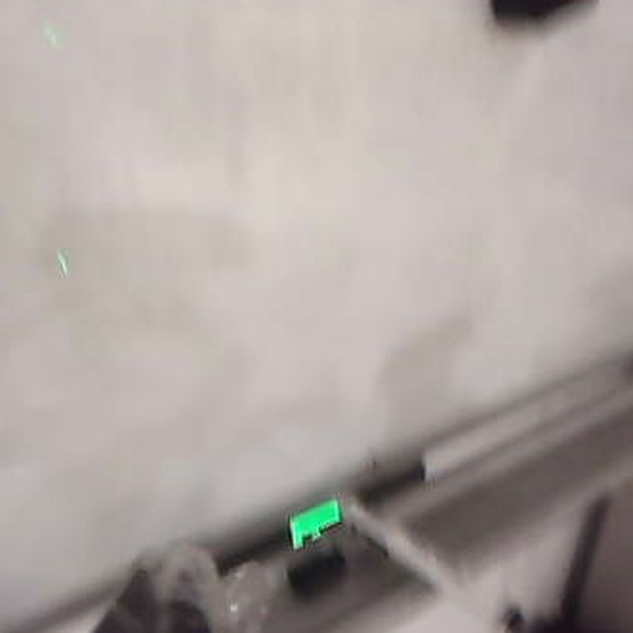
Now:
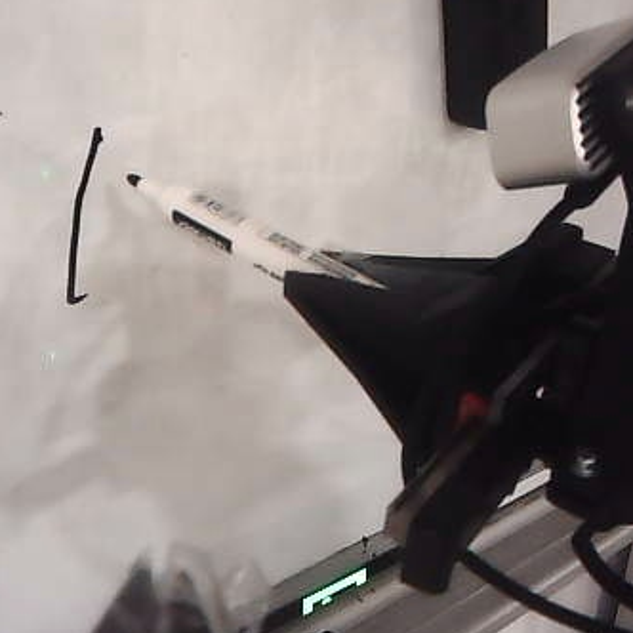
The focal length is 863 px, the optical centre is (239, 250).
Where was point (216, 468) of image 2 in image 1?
[234, 380]
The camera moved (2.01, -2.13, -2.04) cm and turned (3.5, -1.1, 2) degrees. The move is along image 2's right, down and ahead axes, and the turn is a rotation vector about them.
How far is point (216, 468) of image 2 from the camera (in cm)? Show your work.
Same point in image 1: (234, 380)
Lens distortion: small
Without the rotation = (234, 380) rotated by (-3.5, 1.1, -2) degrees = (256, 434)
Shift in x = 256 − 216 = 40 px
Pixels from centre = 256 − 239 = 17 px
Depth = (focal length × move right − pixels from centre × move ahead) ÷ shift = (863 × 2.01 − 17 × (-2.04)) ÷ 40 = (1734.63 − (-34.68)) ÷ 40 = 1769.31 ÷ 40 = 44.2 cm
